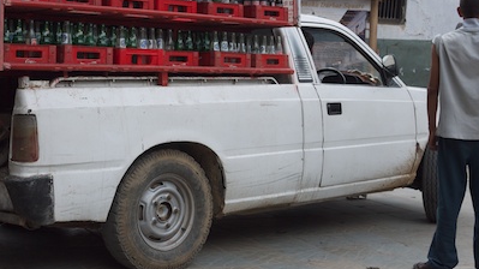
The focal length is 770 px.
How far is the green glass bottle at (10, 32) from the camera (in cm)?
495.7
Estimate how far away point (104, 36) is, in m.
5.30
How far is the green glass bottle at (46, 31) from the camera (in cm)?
505.1
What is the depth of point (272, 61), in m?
5.88
